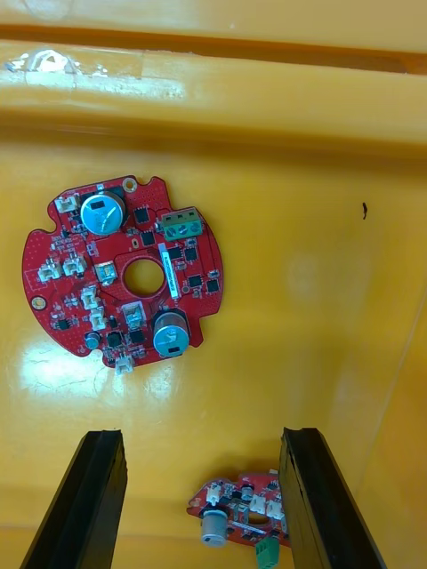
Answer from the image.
Prompt: When you look at this photo, can you tell me which of the two, the surface at 351,50 or the surface at 359,440, is positioned farther away from the camera that took it?
Response: The surface at 359,440

